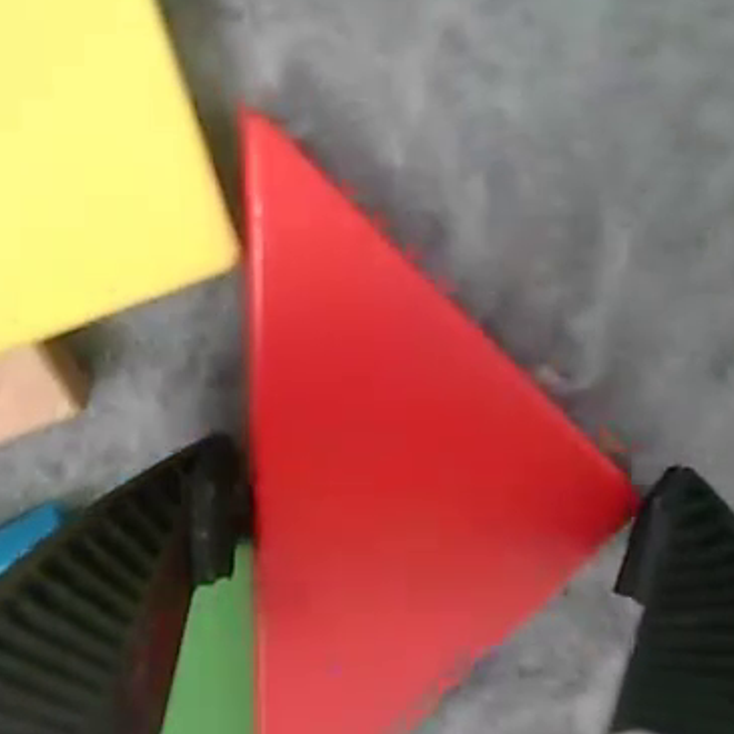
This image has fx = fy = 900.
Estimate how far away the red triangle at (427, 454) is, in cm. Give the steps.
Actual span ≈ 4.3 cm
Opposite edges: (249, 459), (599, 451)
Span in pixels = √((599 − 249)² + (459 − 451)²) = 350 px
Depth = focal length × actual span / span in pixels = 900 × 4.3 / 350 = 11.1 cm
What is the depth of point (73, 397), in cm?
10.9
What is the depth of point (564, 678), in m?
0.133
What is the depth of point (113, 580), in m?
0.095
